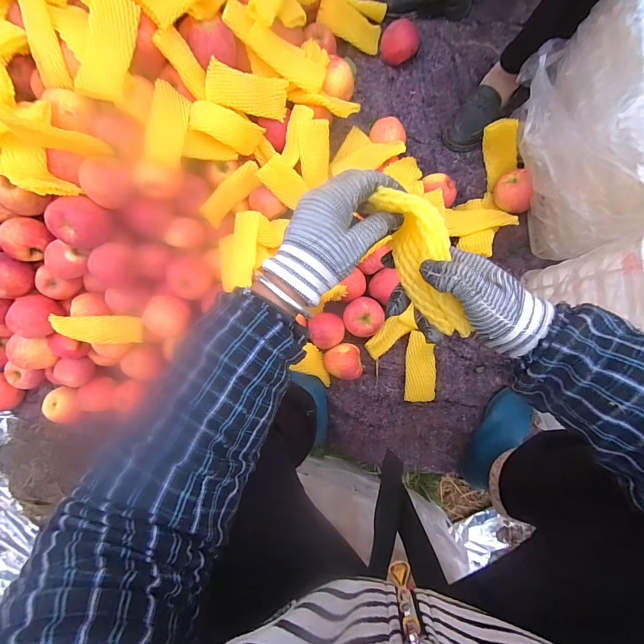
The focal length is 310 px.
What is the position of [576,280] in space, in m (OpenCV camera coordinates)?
(0.418, -0.068, 0.515)

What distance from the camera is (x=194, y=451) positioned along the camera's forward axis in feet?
0.672

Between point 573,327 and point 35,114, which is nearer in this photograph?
point 573,327

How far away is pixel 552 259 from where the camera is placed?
2.116 ft

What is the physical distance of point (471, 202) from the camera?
0.661 m

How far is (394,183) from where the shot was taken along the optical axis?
0.245m

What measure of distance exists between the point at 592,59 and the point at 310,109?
1.509ft

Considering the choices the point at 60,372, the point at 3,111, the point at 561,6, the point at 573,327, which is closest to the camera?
the point at 573,327

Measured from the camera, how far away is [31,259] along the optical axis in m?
0.586

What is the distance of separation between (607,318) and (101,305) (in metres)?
0.755

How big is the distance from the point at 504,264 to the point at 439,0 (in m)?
0.630

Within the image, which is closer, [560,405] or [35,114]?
[560,405]

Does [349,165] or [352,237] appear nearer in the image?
[352,237]

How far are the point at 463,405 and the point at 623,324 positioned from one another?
0.496m

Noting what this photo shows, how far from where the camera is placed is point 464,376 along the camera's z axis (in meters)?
0.674

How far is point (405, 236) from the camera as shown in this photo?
0.854ft

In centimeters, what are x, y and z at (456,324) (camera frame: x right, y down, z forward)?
(11.0, 0.2, 25.4)

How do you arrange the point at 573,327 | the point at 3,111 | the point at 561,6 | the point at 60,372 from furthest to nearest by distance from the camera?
1. the point at 60,372
2. the point at 561,6
3. the point at 3,111
4. the point at 573,327

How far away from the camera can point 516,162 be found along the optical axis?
2.129 feet

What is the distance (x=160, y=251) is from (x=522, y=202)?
74.9cm

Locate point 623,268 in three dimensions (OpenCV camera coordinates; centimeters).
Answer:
(40.9, -7.3, 42.4)

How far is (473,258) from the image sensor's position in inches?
9.73

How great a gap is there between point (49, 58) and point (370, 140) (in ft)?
1.860
